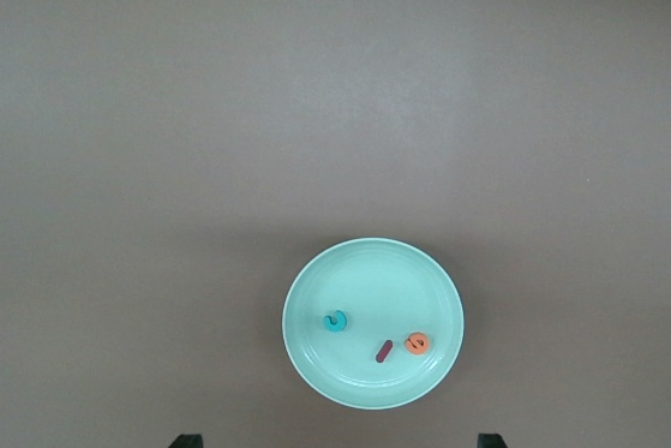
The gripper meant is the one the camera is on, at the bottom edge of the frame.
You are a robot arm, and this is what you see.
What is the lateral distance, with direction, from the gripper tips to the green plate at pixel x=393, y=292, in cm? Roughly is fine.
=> 3 to the right
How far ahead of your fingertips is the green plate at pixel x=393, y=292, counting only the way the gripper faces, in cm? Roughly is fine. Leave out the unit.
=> 36
